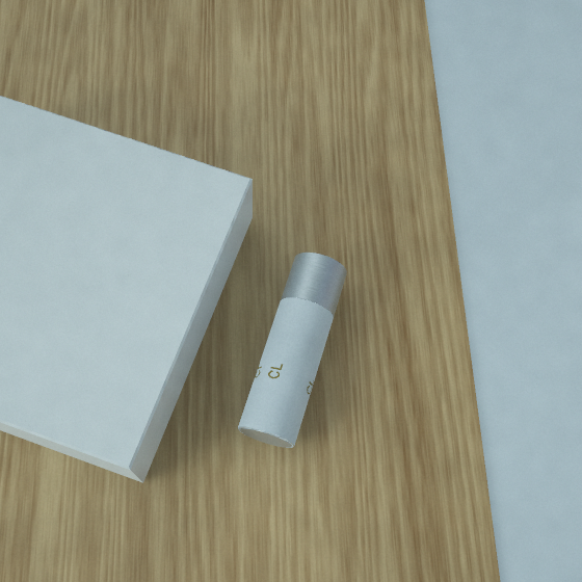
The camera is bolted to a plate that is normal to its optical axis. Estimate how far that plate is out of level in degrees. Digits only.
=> 21
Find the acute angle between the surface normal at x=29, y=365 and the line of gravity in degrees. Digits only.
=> 0
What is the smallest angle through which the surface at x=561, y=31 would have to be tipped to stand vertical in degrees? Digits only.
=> 90
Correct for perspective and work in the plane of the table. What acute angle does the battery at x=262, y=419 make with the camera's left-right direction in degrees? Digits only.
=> 73
